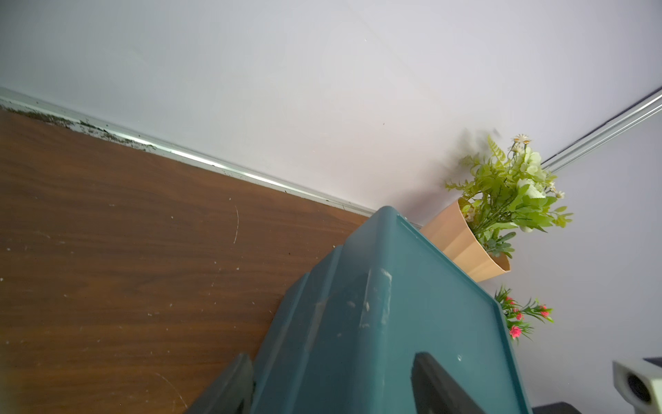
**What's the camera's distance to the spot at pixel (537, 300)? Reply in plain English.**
The scene depth at the spot at pixel (537, 300) is 24.5 inches.

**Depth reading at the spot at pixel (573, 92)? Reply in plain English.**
In camera coordinates, the spot at pixel (573, 92) has a depth of 18.1 inches.

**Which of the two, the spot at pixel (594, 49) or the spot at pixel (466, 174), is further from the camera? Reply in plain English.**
Of the spot at pixel (594, 49) and the spot at pixel (466, 174), the one farther from the camera is the spot at pixel (466, 174).

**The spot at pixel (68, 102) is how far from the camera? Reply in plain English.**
In camera coordinates, the spot at pixel (68, 102) has a depth of 12.1 inches.

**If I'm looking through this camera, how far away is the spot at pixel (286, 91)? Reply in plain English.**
Judging by eye, the spot at pixel (286, 91) is 13.9 inches from the camera.

